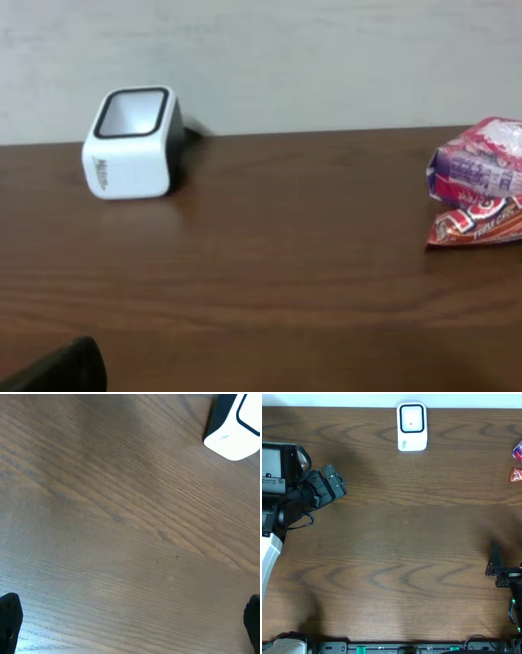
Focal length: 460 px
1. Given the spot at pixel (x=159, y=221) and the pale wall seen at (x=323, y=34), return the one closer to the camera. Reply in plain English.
Comparing the spot at pixel (x=159, y=221) with the pale wall seen at (x=323, y=34), the nearer to the camera is the spot at pixel (x=159, y=221).
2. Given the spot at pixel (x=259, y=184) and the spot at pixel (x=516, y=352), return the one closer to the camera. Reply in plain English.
Comparing the spot at pixel (x=259, y=184) with the spot at pixel (x=516, y=352), the nearer to the camera is the spot at pixel (x=516, y=352).
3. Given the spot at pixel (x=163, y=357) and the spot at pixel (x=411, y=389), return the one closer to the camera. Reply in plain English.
Comparing the spot at pixel (x=163, y=357) with the spot at pixel (x=411, y=389), the nearer to the camera is the spot at pixel (x=411, y=389).
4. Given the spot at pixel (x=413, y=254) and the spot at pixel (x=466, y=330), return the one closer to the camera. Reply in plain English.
Comparing the spot at pixel (x=413, y=254) with the spot at pixel (x=466, y=330), the nearer to the camera is the spot at pixel (x=466, y=330).
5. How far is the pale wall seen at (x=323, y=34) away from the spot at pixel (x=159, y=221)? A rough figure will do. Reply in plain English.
In the real scene, the pale wall seen at (x=323, y=34) and the spot at pixel (x=159, y=221) are separated by 28 cm, point to point.
